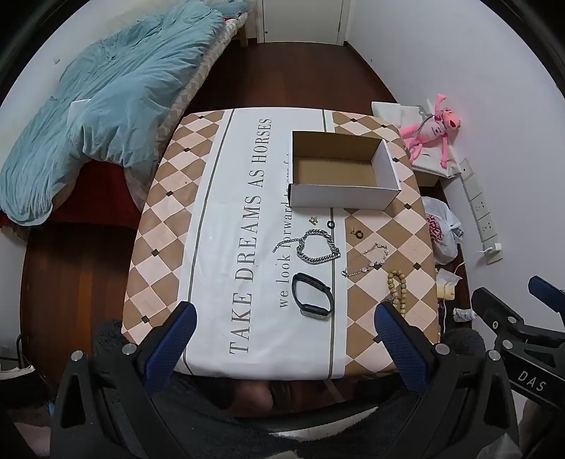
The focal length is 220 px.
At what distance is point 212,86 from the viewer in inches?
47.78

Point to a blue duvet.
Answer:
[105, 88]

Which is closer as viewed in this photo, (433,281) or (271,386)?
(433,281)

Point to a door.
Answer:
(300, 19)

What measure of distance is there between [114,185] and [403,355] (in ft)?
2.15

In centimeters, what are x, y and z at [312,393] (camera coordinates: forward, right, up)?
(61.0, 9.8, -53.2)

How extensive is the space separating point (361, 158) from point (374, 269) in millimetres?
226

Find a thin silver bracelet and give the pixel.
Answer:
[367, 259]

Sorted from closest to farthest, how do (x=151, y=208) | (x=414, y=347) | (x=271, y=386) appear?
(x=414, y=347), (x=151, y=208), (x=271, y=386)

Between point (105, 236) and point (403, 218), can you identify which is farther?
point (105, 236)

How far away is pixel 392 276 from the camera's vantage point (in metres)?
0.32

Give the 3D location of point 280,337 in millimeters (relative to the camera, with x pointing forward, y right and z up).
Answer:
(295, -5, -143)

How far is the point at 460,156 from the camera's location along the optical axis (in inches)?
25.60

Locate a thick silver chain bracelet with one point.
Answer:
(315,247)

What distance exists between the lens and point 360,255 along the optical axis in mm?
339

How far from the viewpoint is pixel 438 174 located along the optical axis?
0.73 meters

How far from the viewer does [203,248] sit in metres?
0.34

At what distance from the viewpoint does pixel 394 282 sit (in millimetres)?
324

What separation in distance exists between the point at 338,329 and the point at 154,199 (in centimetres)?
41.3

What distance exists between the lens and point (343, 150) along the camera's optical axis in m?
0.38

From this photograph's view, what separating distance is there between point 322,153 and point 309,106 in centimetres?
96.0

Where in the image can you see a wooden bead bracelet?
(397, 286)

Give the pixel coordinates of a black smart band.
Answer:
[313,296]
